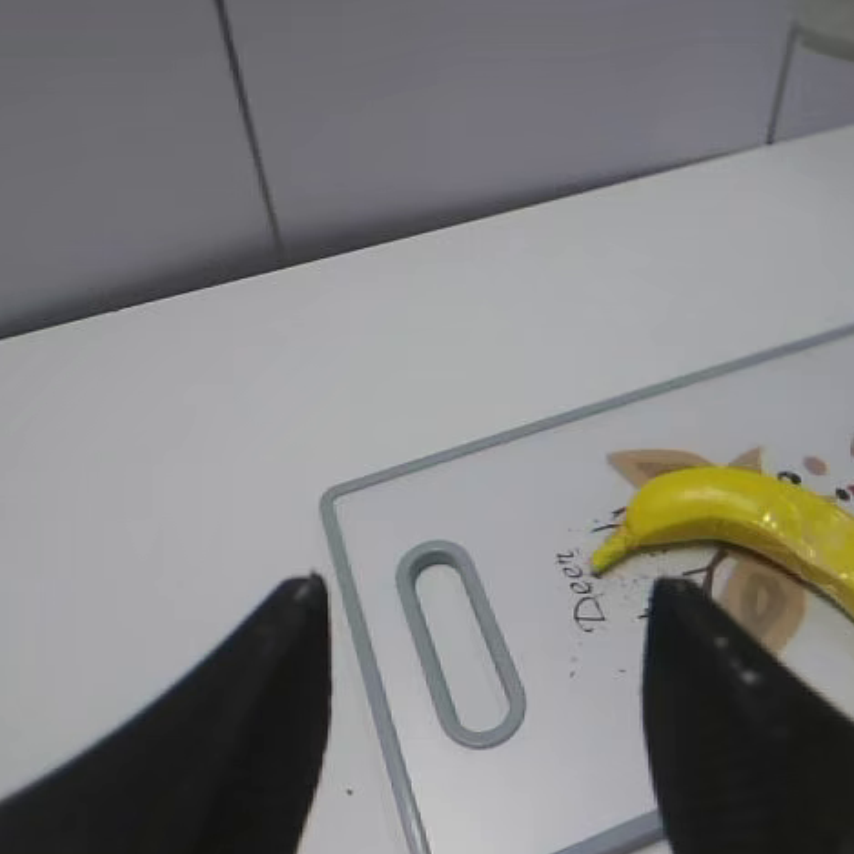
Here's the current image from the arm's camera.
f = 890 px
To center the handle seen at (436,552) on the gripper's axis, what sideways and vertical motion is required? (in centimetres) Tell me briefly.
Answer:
You'd move 2.2 cm left and 16.0 cm down.
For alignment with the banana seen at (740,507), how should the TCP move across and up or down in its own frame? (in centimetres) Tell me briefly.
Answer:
Go 12.4 cm right and 12.2 cm down.
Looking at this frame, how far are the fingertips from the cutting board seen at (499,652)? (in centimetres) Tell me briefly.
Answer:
30.9 cm in a straight line.
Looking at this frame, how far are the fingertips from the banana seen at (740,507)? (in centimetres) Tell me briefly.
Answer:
33.2 cm in a straight line.
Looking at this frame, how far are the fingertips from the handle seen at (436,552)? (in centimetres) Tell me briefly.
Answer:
34.6 cm in a straight line.
